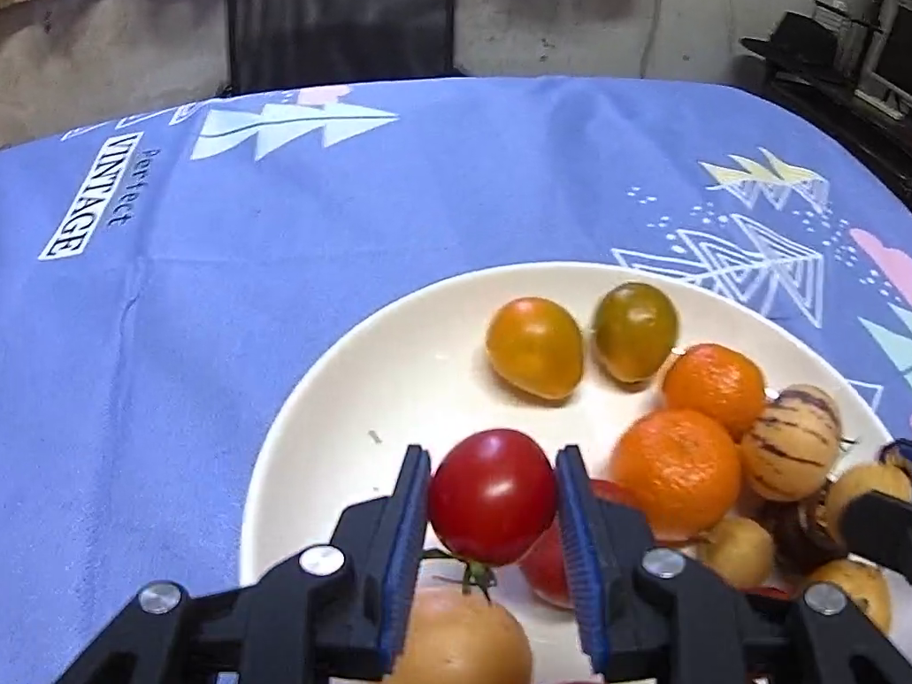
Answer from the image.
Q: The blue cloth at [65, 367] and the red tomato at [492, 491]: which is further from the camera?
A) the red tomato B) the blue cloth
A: B) the blue cloth
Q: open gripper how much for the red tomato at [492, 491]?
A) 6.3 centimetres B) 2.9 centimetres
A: B) 2.9 centimetres
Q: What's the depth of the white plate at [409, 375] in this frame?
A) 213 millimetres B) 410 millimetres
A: A) 213 millimetres
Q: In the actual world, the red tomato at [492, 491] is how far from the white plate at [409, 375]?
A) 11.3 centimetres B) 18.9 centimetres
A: A) 11.3 centimetres
